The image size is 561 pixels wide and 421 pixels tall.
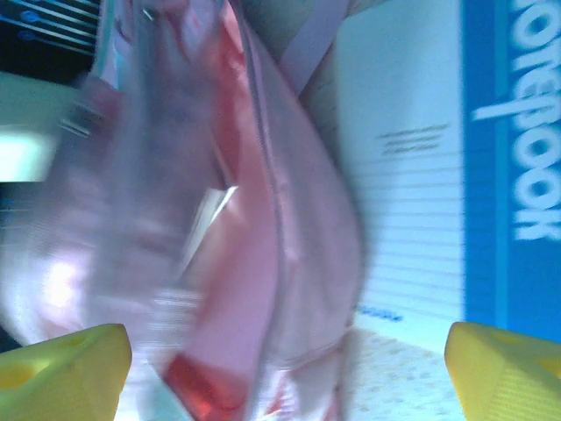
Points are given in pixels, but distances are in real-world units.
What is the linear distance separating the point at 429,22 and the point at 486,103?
0.185 ft

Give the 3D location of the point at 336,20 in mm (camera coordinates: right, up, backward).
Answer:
(36, 127, -225)

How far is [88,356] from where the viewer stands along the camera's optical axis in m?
0.08

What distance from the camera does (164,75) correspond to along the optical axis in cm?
23.9

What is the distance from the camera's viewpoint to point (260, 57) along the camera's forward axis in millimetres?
198

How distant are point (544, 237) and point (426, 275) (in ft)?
0.20

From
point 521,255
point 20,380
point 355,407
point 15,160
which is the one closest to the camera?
point 20,380

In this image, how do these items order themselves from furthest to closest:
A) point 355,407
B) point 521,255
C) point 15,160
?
point 15,160
point 355,407
point 521,255

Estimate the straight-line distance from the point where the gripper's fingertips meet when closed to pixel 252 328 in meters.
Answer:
0.19

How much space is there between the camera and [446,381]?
0.621 feet

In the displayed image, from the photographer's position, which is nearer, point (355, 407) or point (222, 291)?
point (355, 407)

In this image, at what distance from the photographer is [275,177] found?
0.18 meters

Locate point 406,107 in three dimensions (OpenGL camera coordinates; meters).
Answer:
(0.071, 0.061, -0.196)

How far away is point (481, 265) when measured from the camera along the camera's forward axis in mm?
173

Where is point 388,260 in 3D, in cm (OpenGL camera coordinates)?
(6.5, -2.8, -20.9)

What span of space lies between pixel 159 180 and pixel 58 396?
0.17 meters

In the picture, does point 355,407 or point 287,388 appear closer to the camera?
point 287,388

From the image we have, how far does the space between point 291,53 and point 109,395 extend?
9.32 inches

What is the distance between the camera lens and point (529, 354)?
7.0cm

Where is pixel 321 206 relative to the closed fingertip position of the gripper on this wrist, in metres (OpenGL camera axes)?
(0.022, 0.039, -0.107)

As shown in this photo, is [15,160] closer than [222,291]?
No

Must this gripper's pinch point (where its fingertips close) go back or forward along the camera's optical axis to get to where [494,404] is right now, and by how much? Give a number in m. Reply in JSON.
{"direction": "back", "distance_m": 0.020}

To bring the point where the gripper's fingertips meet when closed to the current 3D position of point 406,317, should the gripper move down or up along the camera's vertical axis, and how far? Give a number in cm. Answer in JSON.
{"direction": "down", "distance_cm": 2.7}

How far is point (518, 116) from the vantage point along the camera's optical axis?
0.519ft

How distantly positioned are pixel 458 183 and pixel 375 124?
61 millimetres

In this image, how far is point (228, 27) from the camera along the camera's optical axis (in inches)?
9.04

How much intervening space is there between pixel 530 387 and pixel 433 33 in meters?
0.18
